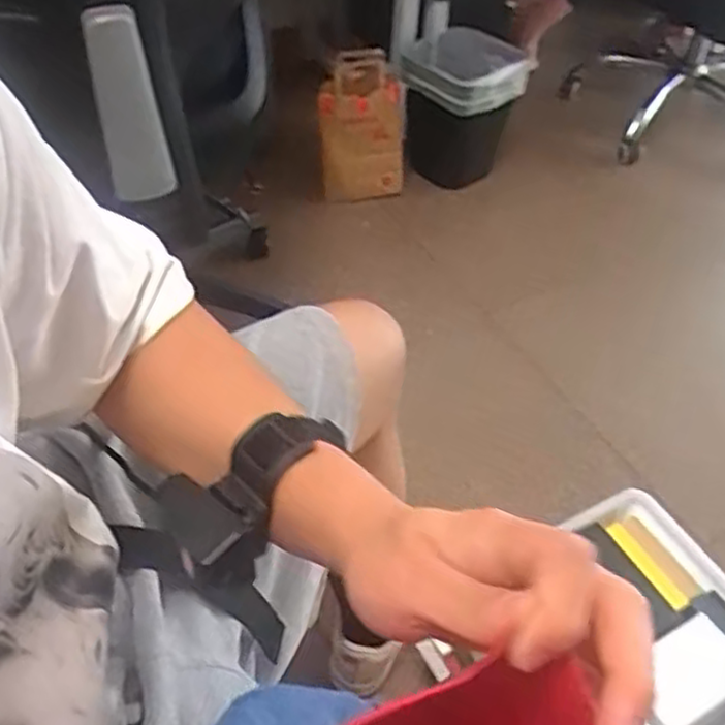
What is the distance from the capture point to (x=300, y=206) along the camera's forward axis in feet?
6.16

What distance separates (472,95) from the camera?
1701 mm

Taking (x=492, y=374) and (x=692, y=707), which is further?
(x=492, y=374)

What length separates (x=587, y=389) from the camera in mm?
1419

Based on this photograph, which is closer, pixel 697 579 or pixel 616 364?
pixel 697 579

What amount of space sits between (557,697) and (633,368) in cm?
127.7

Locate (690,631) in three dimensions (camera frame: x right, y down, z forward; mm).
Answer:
(427, 351, 971)

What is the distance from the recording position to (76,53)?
0.88 m

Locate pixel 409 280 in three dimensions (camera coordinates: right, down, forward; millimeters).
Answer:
(107, -187, 1698)

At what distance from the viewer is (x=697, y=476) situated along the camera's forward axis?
131.5 cm

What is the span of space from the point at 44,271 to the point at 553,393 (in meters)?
1.21

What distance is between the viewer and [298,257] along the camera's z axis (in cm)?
175.6

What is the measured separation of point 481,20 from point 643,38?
2.908 ft

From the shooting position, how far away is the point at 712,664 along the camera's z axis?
0.95 metres

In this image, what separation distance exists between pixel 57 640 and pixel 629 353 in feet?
4.31

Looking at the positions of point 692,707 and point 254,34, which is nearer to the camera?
point 692,707

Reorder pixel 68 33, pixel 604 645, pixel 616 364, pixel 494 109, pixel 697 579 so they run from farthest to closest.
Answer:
pixel 494 109
pixel 616 364
pixel 697 579
pixel 68 33
pixel 604 645

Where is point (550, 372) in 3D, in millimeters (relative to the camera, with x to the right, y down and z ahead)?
(377, 20, 1488)

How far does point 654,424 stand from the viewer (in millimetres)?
1374

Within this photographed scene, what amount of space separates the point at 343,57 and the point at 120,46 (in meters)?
0.97

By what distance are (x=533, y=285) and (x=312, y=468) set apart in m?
1.30

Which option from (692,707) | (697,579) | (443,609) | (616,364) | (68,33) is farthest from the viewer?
(616,364)

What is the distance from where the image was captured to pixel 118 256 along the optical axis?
40.8cm
